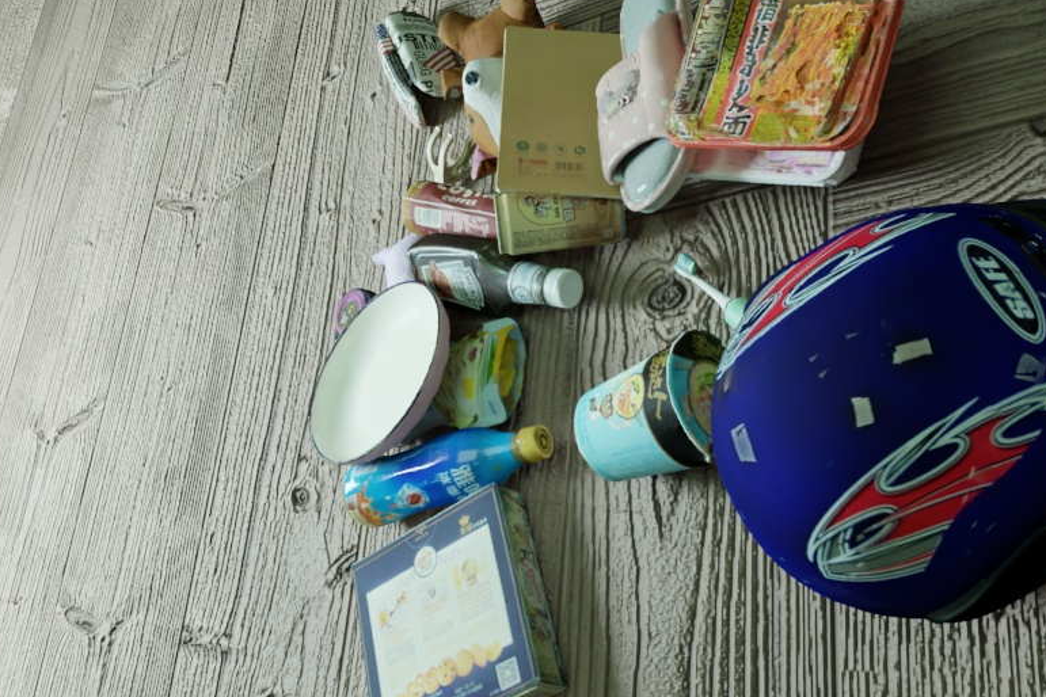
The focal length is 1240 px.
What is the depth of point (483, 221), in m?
1.21
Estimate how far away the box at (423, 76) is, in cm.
142.8
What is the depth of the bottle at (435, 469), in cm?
113.5
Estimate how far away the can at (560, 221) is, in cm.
114.3
